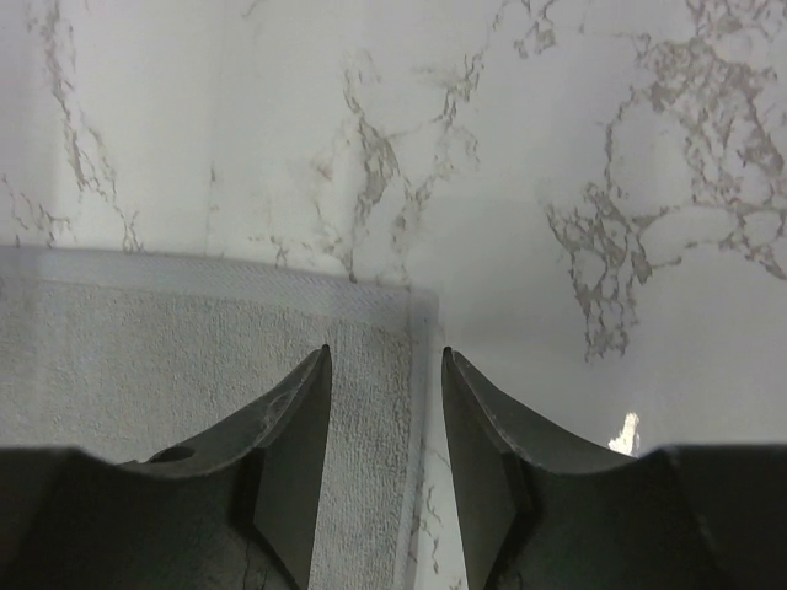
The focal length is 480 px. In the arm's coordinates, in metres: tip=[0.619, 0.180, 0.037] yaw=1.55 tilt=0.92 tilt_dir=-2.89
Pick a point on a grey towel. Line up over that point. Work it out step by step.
Grey towel: at (129, 350)
Where the gripper would land: (403, 356)
Error right in the picture ≈ -0.128 m
Error up in the picture ≈ -0.003 m
Picture right, in the arm's axes = (cos(yaw), sin(yaw)) = (cos(1.55), sin(1.55)) = (0.021, 1.000)
Picture up, in the arm's axes = (-sin(yaw), cos(yaw)) = (-1.000, 0.021)
Move = error right × picture right + error up × picture up = -0.128 × (0.021, 1.000) + (-0.003) × (-1.000, 0.021) = (0.000, -0.128) m
Goal = tip + move = (0.619, 0.180) + (0.000, -0.128) = (0.619, 0.052) m
Length of the move = √(0.000² + (-0.128)²) = 0.128 m
Lined up to begin with (within 0.02 m)? 0.128 ≥ 0.02, so no
